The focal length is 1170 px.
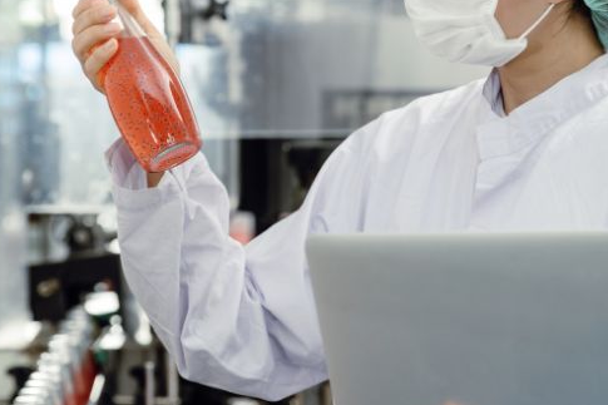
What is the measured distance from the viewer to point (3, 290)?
2.37m

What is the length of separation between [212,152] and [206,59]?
8.1 inches

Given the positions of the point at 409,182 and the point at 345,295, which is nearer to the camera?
the point at 345,295

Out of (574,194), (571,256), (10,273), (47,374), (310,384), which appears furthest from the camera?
(10,273)

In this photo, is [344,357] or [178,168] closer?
[344,357]

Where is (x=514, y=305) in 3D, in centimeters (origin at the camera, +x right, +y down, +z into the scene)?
(15, 7, 87)

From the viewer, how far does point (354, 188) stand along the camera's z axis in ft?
4.07

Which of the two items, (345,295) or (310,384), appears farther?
(310,384)

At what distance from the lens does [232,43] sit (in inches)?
99.0

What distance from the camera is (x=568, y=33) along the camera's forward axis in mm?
1173

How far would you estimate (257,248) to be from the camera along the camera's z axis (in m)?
1.26

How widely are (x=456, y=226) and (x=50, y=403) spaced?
806 millimetres

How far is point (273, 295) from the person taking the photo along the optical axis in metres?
1.22

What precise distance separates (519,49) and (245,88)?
4.74 ft

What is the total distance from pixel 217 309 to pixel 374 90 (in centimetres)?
170

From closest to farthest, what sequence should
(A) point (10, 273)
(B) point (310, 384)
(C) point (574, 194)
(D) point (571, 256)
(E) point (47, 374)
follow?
(D) point (571, 256) < (C) point (574, 194) < (B) point (310, 384) < (E) point (47, 374) < (A) point (10, 273)

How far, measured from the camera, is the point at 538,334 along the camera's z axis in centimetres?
88

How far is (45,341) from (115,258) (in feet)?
0.74

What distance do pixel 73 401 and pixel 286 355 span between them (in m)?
0.81

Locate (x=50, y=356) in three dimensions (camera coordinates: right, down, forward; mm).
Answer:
(-410, 250, 1885)

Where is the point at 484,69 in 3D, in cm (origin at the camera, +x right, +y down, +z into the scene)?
(41, -31, 273)

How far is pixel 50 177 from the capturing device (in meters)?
2.33

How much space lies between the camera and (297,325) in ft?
3.96
